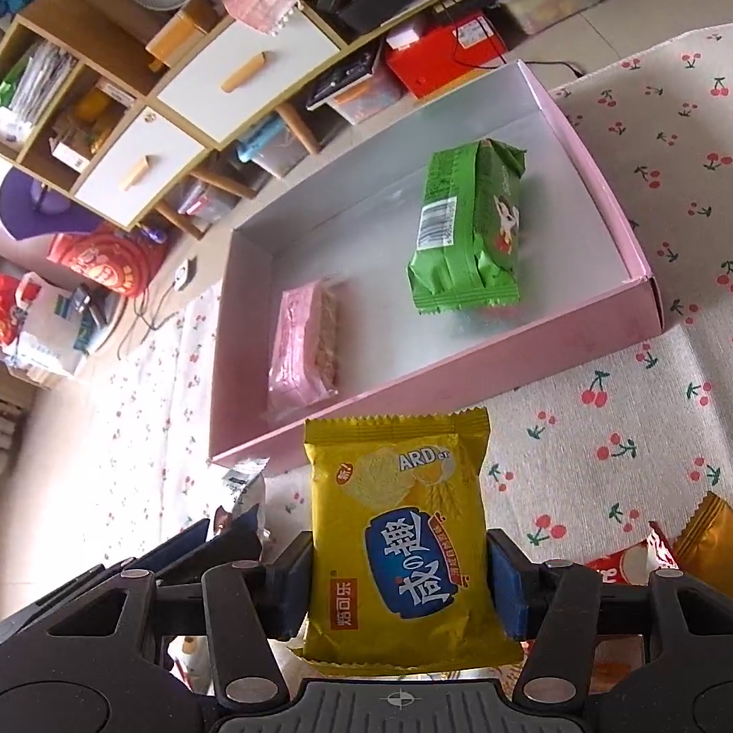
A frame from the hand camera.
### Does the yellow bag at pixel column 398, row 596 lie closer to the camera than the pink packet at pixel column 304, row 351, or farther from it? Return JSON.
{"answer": "closer"}

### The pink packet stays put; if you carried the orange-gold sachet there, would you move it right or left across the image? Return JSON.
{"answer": "left"}

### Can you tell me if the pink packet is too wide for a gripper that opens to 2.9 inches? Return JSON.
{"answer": false}

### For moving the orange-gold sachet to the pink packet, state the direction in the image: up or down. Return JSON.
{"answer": "up"}

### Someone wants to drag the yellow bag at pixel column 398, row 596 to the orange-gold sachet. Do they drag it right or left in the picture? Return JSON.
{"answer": "right"}

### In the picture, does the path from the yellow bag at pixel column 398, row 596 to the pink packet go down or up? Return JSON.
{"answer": "up"}

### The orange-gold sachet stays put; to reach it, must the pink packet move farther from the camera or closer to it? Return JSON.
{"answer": "closer"}

